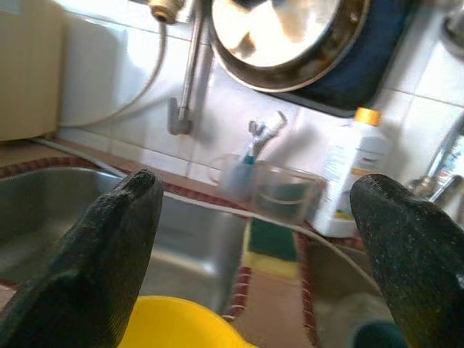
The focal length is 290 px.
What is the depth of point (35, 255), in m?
0.52
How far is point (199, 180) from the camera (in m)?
0.63
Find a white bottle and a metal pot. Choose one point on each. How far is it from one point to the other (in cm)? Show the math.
White bottle: at (359, 148), depth: about 46.5 cm
Metal pot: at (276, 45), depth: about 47.4 cm
Offset across the image: about 21.3 cm
Depth offset = 47.4 - 46.5 = 0.9 cm
Total distance = sqrt(offset across the image^2 + depth offset^2) = sqrt(21.3^2 + 0.9^2) = 21.3 cm
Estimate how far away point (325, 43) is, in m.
0.46
